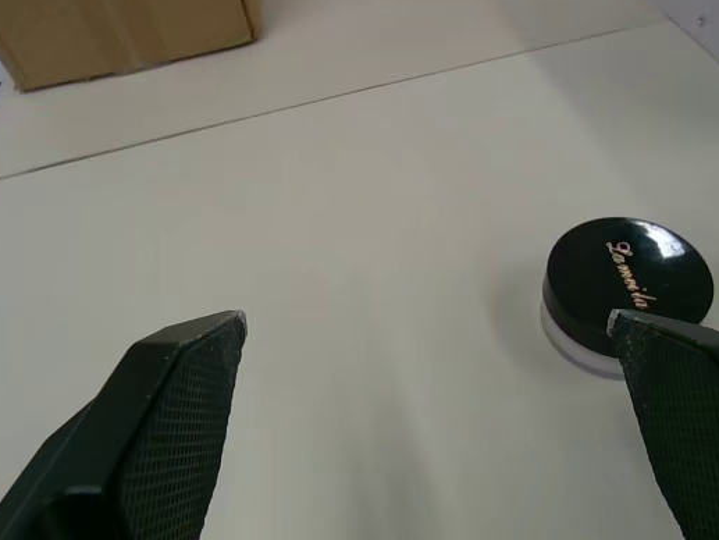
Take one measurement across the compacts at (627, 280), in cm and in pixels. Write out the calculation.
Physical size ≈ 5.6 cm
Opposite edges: (548, 336), (685, 240)
Size in the image = √((685 - 548)² + (336 - 240)²) = 167 px
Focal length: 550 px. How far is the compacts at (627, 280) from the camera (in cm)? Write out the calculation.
Depth = focal length × physical size / size in the image = 550 × 5.6 / 167 = 18.4 cm
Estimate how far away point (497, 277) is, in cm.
22.2
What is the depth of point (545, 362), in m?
0.195
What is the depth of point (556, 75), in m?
0.299
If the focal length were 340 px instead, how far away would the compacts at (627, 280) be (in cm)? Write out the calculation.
Depth = focal length × physical size / size in the image = 340 × 5.6 / 167 = 11.4 cm
